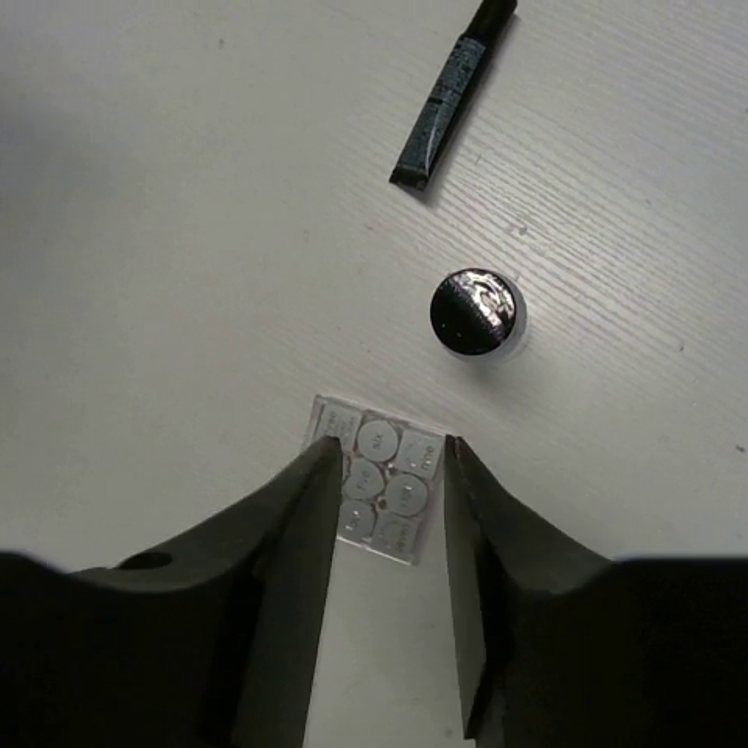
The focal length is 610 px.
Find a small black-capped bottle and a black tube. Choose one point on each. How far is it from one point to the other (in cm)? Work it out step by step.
Small black-capped bottle: at (477, 304), depth ≈ 20.4 cm
Black tube: at (471, 55), depth ≈ 27.7 cm
Gap across the image ≈ 12.3 cm
Depth gap = 27.7 − 20.4 = 7.3 cm
Distance = √(gap across the image² + depth gap²) = √(12.3² + 7.3²) = 14.3 cm
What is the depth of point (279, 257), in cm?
31.2
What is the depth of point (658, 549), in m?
0.278
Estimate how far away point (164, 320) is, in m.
0.326
